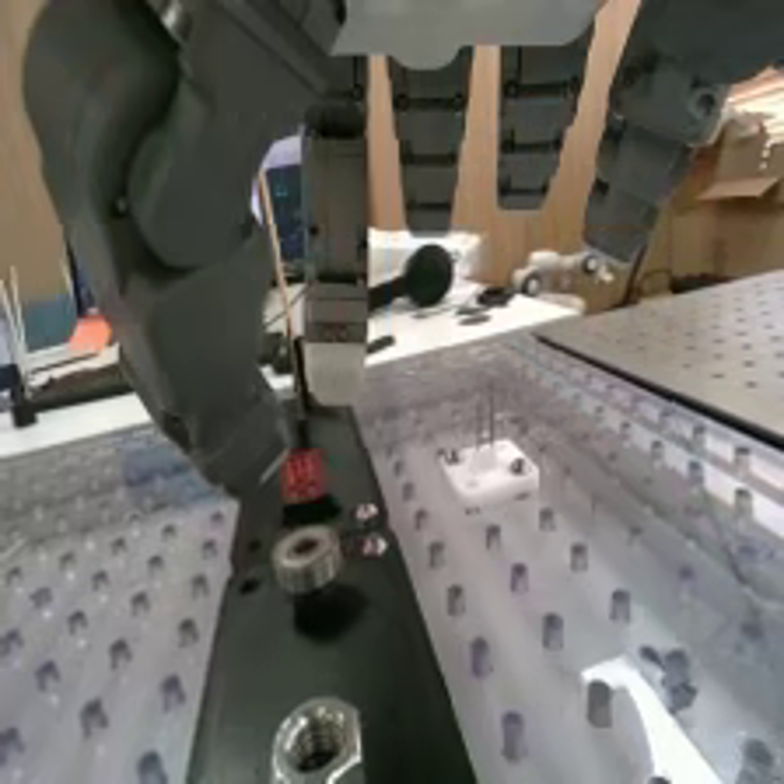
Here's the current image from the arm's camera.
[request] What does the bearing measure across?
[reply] 2.2 cm
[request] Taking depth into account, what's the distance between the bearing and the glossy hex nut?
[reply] 5.5 cm
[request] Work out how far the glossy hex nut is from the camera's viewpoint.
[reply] 10.5 cm
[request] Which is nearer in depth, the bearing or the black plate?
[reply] the black plate
